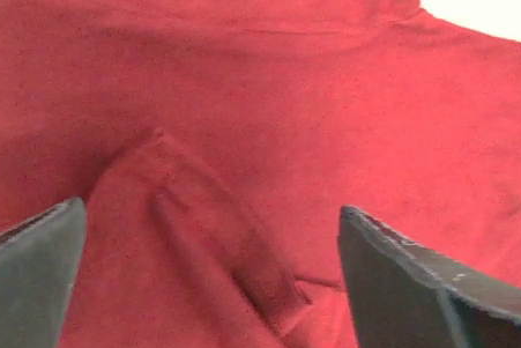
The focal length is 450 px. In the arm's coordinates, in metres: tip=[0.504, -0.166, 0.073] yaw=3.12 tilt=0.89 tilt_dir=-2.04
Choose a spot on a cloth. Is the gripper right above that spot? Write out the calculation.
Cloth: pixel (210, 59)
Going straight down, the gripper lands at: (156, 188)
Gap right in the picture ~ 0.024 m
Gap up in the picture ~ 0.057 m
Picture right, in the arm's axes = (cos(yaw), sin(yaw)) = (cos(3.12), sin(3.12)) = (-1.000, 0.022)
Picture up, in the arm's axes = (-sin(yaw), cos(yaw)) = (-0.022, -1.000)
Move = gap right * picture right + gap up * picture up = 0.024 * (-1.000, 0.022) + 0.057 * (-0.022, -1.000) = (-0.025, -0.056) m
Goal = tip + move = (0.504, -0.166) + (-0.025, -0.056) = (0.479, -0.222) m
Distance to move = sqrt((-0.025)**2 + (-0.056)**2) = 0.061 m
Lined up (within 0.02 m)? 0.061 >= 0.02, so no
